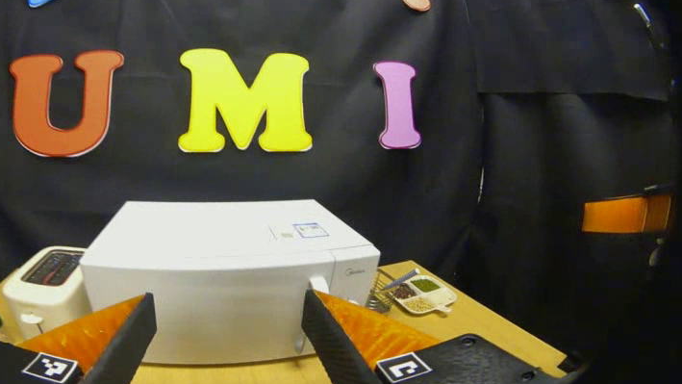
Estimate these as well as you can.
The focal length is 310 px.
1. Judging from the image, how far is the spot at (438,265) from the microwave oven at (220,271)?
91.4 centimetres
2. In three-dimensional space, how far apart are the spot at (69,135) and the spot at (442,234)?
115.2 centimetres
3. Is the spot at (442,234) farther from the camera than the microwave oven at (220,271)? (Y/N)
Y
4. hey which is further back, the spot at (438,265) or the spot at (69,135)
The spot at (438,265)
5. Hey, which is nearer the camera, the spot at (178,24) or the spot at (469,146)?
The spot at (178,24)
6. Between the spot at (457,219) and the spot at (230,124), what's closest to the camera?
The spot at (230,124)
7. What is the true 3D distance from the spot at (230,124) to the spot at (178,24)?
32.1 centimetres
